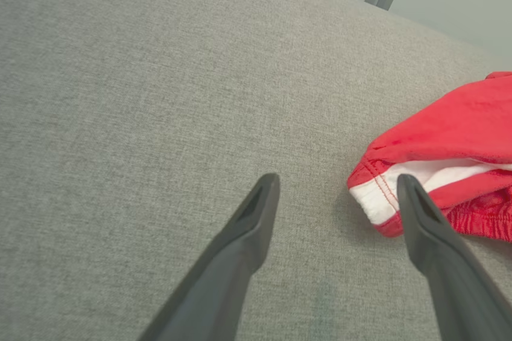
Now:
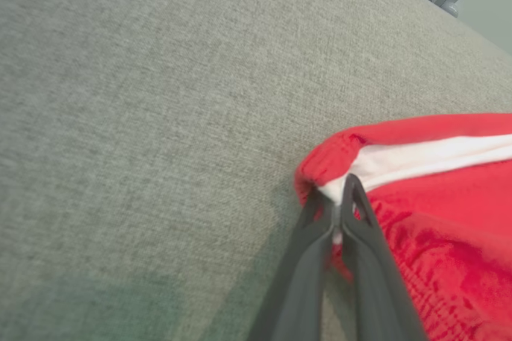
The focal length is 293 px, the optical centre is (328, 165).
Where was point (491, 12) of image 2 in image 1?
[409, 18]
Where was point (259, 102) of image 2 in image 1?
[239, 2]
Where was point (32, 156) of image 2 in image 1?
[153, 5]
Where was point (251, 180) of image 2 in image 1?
[238, 20]
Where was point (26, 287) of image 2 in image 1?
[157, 31]
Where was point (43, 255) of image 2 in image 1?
[162, 26]
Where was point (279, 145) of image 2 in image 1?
[250, 13]
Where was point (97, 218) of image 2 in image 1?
[179, 21]
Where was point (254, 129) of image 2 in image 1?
[237, 8]
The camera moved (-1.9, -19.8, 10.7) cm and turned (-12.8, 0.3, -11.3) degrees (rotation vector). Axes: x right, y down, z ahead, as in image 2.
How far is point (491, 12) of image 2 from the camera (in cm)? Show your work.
Same point in image 1: (409, 18)
Lens distortion: small
With the camera's turn undone = (409, 18) rotated by (12.8, -0.3, 11.3) degrees = (457, -52)
Disparity in y = -52 - 12 = -64 px
Pixels from centre = -52 - 165 = -217 px
Depth = (focal length * move down - pixels from centre * move ahead) / disparity = (293 * (-19.8) - (-217) * 10.7) / (-64) = (-5801.4 - (-2321.9)) / (-64) = -3479.5 / (-64) = 54.4 cm
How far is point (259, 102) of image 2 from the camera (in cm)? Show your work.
Same point in image 1: (239, 2)
Lens distortion: small
With the camera's turn undone = (239, 2) rotated by (12.8, -0.3, 11.3) degrees = (268, -116)
Disparity in y = -116 - 102 = -218 px
Pixels from centre = -116 - 165 = -281 px
Depth = (focal length * move down - pixels from centre * move ahead) / disparity = (293 * (-19.8) - (-281) * 10.7) / (-218) = (-5801.4 - (-3006.7)) / (-218) = -2794.7 / (-218) = 12.8 cm
